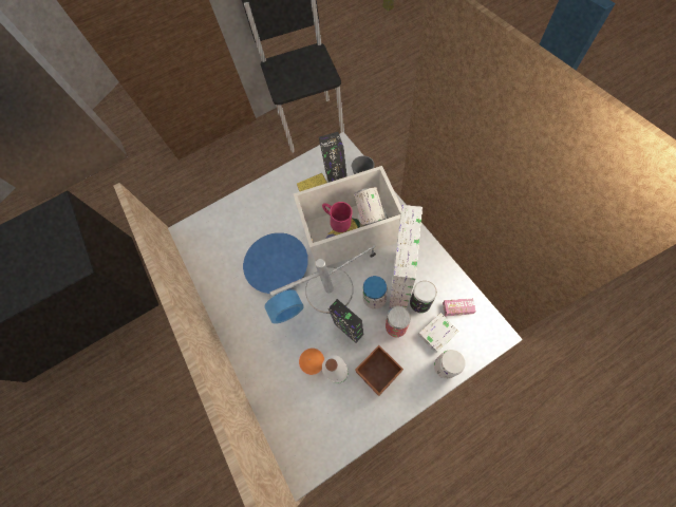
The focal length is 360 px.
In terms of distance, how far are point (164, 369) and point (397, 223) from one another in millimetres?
1658

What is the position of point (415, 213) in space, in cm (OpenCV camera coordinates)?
(19.9, -10.1, 91.0)

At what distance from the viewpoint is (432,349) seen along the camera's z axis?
3.454 feet

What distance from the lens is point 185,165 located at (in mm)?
2610

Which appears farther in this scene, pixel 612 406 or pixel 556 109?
pixel 612 406

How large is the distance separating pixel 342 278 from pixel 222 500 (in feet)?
4.488

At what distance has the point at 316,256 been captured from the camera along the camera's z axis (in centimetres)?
111.1

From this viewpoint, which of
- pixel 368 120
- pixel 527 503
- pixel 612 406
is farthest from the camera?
pixel 368 120

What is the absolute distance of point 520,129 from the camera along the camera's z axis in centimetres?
111.1

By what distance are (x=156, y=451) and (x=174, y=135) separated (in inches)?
76.70

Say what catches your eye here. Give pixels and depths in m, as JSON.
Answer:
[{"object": "box", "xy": [438, 333], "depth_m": 1.049}, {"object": "bin", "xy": [378, 370], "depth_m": 1.047}]

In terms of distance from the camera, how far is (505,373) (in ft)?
6.035

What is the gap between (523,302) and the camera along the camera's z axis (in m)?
1.629

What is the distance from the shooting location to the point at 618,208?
3.152 feet

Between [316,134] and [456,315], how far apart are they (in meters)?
1.931

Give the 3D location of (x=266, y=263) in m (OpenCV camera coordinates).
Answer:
(-0.245, 0.034, 1.222)

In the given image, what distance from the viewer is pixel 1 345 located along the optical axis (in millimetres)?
1709

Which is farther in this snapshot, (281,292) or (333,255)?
(333,255)
